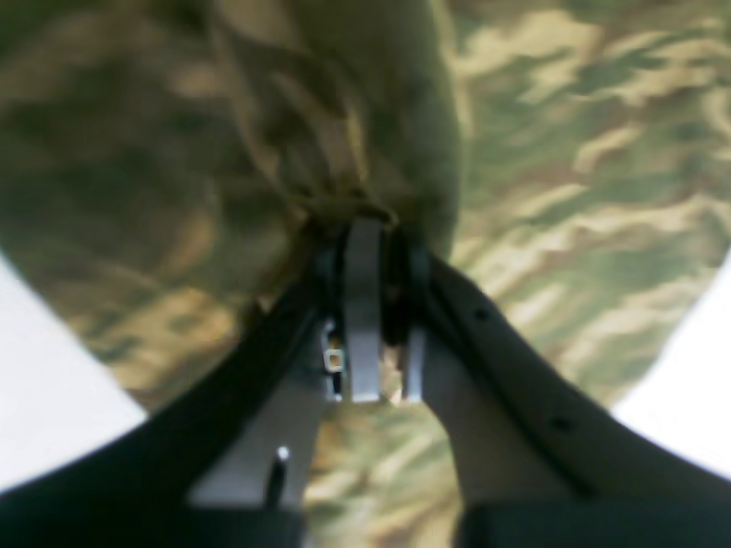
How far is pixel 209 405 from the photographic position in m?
0.062

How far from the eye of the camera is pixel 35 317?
0.437 ft

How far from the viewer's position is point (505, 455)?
2.46 inches

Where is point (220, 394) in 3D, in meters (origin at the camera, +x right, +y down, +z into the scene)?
(-0.022, 0.018, 0.064)

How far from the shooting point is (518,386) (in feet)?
0.208

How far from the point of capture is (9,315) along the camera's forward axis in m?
0.133

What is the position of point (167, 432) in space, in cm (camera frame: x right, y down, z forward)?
(-2.6, 2.1, 5.7)

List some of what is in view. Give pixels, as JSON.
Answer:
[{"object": "T-shirt", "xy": [581, 152]}]

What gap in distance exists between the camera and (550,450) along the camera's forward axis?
0.172 ft

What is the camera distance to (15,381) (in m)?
0.139

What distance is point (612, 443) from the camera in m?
0.053
